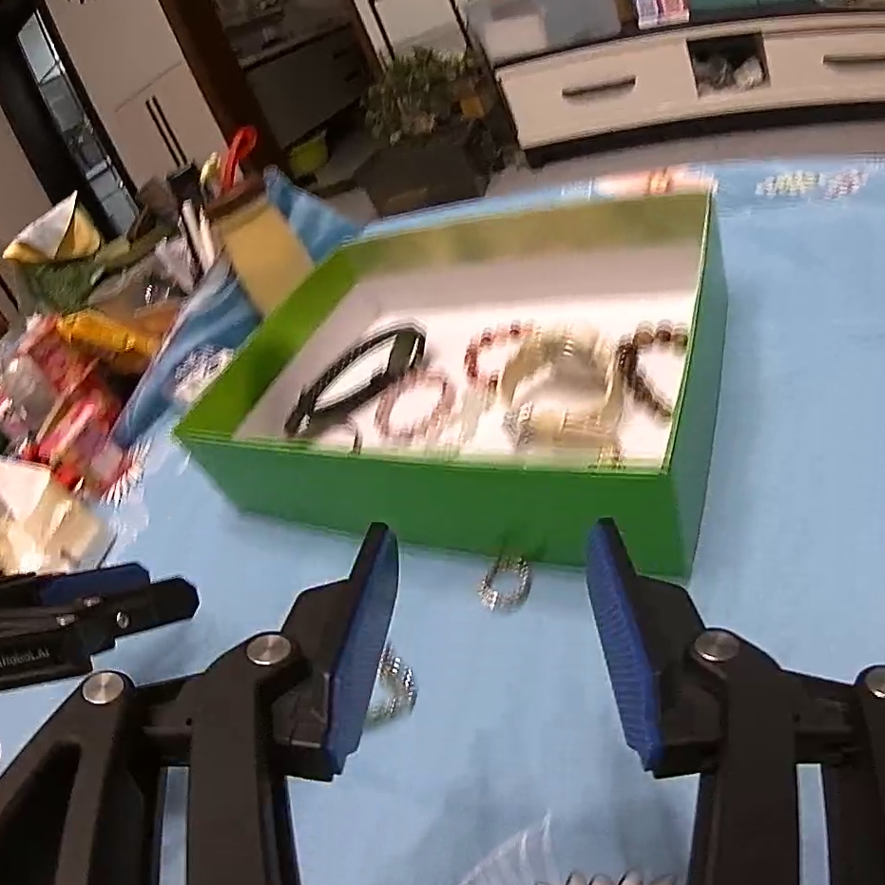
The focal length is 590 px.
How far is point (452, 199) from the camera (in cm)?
182.5
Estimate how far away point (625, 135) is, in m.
1.737
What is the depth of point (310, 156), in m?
3.053
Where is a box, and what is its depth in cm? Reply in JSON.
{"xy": [591, 265], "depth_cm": 36.3}
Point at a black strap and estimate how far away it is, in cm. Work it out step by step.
Location: (312, 415)
Endpoints: (285, 427), (422, 331)
Apparent size = √((422 − 285)² + (427 − 331)²) = 167 px
Actual size ≈ 10.9 cm
Distance = focal length × actual size / apparent size = 590 × 10.9 / 167 = 38.5 cm
